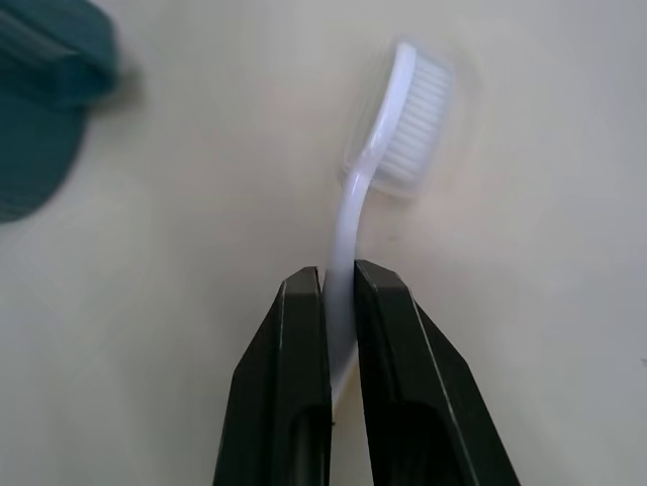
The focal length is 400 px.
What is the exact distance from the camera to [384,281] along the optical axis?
3.08 inches

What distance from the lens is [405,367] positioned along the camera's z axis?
6.1cm

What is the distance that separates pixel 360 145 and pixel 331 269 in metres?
0.037

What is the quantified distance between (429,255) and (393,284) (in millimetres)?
35

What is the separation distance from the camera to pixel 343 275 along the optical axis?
3.58 inches

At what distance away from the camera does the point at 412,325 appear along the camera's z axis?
0.222 feet

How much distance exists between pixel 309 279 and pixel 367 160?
0.038 m

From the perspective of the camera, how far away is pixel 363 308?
7.7cm

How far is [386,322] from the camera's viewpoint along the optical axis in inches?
2.68

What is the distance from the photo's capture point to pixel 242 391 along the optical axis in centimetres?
6.2

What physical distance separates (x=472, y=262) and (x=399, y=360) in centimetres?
5.4

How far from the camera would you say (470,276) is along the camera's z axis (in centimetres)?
10.5

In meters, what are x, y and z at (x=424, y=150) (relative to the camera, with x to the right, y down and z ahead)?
(0.030, -0.025, 0.112)

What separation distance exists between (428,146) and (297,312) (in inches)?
2.65

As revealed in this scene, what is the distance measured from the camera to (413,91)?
10.9 centimetres

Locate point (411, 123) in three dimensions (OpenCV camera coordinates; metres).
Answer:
(0.026, -0.033, 0.111)

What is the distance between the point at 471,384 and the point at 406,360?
1.1 centimetres

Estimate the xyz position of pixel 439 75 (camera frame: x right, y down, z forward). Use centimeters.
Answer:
(3.5, -4.7, 11.3)
